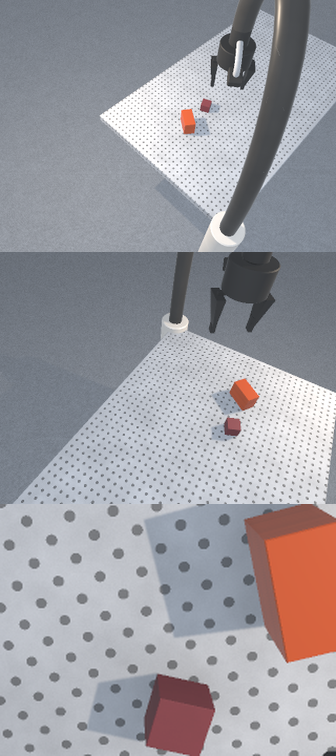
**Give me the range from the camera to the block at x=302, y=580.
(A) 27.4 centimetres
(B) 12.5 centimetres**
A

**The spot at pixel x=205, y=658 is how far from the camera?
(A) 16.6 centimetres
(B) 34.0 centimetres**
B

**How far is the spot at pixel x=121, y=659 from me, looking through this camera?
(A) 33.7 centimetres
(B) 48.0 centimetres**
A

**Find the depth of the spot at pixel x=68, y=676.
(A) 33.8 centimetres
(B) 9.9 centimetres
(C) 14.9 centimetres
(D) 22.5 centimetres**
A

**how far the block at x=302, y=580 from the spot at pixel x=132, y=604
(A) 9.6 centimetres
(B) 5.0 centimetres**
A

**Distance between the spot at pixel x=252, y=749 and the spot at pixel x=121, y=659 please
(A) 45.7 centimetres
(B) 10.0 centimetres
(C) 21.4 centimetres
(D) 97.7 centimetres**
B

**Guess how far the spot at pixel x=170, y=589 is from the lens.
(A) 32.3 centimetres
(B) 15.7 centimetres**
A

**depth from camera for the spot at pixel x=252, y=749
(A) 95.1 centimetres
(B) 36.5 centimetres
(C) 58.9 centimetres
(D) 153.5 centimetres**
B

